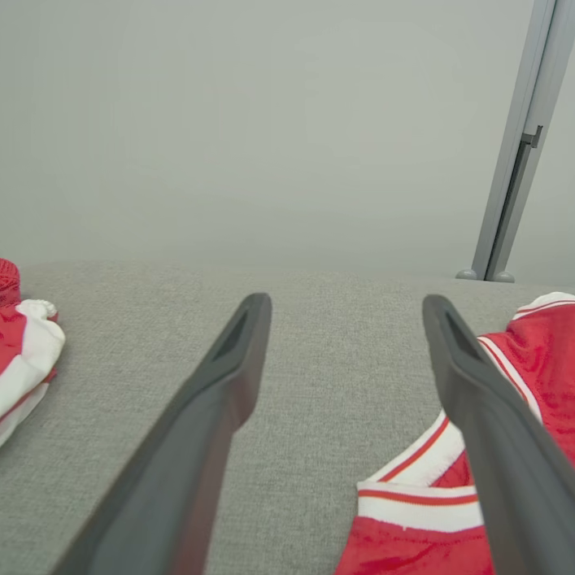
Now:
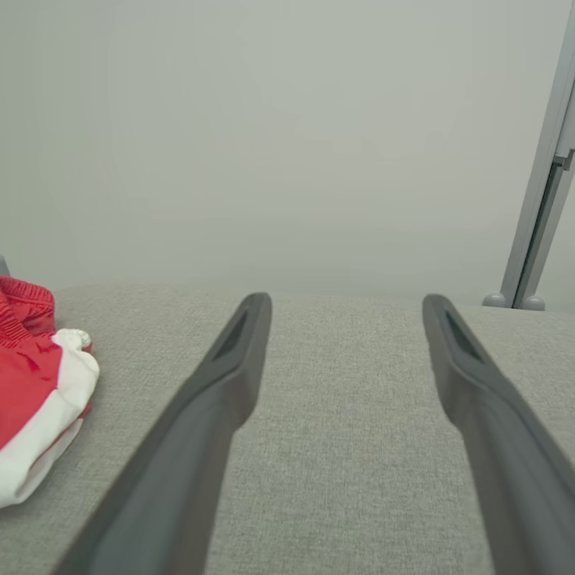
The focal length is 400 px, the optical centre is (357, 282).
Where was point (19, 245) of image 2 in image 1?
out of view
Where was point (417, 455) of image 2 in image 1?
[376, 410]
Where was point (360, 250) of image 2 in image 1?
[334, 228]
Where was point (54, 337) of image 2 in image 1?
[18, 307]
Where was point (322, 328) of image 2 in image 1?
[290, 298]
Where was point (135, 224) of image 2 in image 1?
[104, 203]
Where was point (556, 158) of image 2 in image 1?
[524, 136]
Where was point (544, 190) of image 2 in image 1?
[513, 167]
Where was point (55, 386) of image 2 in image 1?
[19, 352]
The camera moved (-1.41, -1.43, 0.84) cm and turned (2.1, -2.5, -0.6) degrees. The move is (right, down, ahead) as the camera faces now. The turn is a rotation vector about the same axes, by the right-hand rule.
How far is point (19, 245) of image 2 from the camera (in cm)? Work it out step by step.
In image 1: out of view, so can't triangulate
Depth ≈ 75.3 cm
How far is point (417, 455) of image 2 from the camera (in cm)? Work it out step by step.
In image 1: (376, 410)
Lens distortion: small
With the camera's turn undone = (376, 410) rotated by (-2.1, 2.5, 0.6) degrees = (392, 427)
Shift in y = 427 - 455 = -28 px
Pixels from centre = 427 - 282 = 145 px
Depth = (focal length * move down - pixels from centre * move ahead) / shift = (400 * (-1.43) - 145 * 0.84) / (-28) = (-572 - 121.8) / (-28) = -693.8 / (-28) = 24.8 cm
